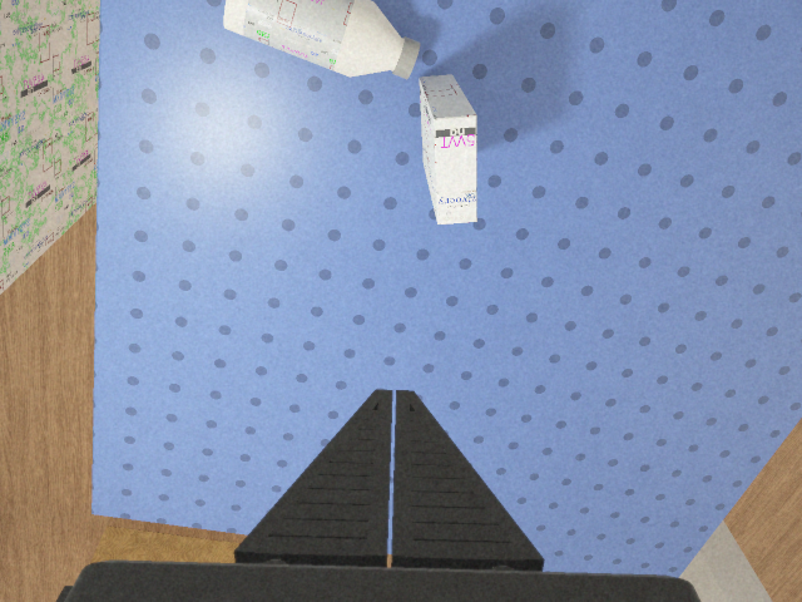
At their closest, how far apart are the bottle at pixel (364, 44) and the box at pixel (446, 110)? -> 1.3 centimetres
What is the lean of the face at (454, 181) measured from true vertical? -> 90 deg
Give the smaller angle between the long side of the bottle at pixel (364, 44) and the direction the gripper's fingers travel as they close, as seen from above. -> 19 deg
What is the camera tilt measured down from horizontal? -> 59 deg
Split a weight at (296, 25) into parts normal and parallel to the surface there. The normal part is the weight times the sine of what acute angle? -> 82 deg
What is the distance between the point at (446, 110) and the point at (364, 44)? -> 9.4 centimetres
